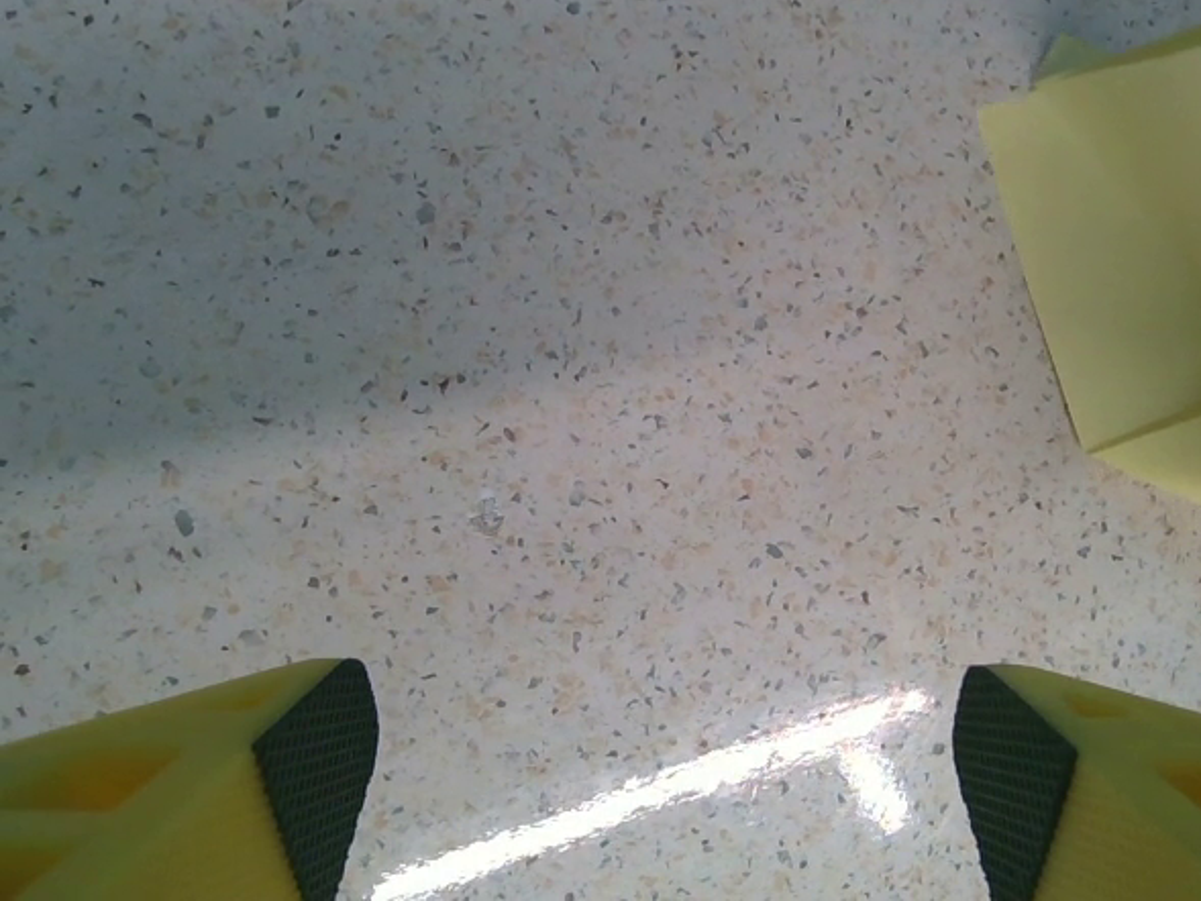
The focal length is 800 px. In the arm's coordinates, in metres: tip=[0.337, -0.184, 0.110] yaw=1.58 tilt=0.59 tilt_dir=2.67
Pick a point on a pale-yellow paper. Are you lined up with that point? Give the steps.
Pale-yellow paper: pixel (1149, 166)
Going straight down, the gripper lands at: (542, 572)
Error right in the picture: about 0.170 m
Error up in the picture: about 0.110 m
Picture right, in the arm's axes = (cos(yaw), sin(yaw)) = (cos(1.58), sin(1.58)) = (-0.009, 1.000)
Picture up, in the arm's axes = (-sin(yaw), cos(yaw)) = (-1.000, -0.009)
Move = error right * picture right + error up * picture up = 0.170 * (-0.009, 1.000) + 0.110 * (-1.000, -0.009) = (-0.112, 0.169) m
New position = tip + move = (0.337, -0.184) + (-0.112, 0.169) = (0.225, -0.015) m
Length of the move = sqrt((-0.112)^2 + 0.169^2) = 0.203 m
Lined up (within 0.02 m)? 0.203 >= 0.02, so no
